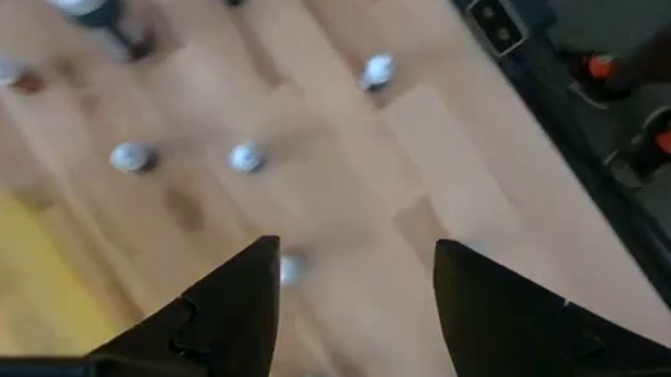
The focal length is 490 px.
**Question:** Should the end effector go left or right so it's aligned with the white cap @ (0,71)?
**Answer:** left

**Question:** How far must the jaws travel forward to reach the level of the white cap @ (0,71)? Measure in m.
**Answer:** 0.218

